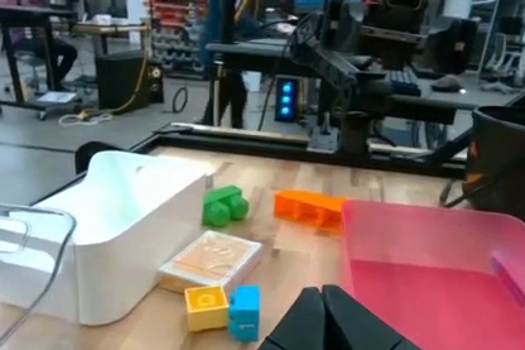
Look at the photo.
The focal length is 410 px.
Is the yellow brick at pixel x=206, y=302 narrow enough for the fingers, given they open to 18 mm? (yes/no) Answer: No
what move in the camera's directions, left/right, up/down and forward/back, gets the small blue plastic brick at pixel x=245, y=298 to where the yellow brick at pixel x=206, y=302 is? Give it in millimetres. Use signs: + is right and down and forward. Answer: [-33, 5, 8]
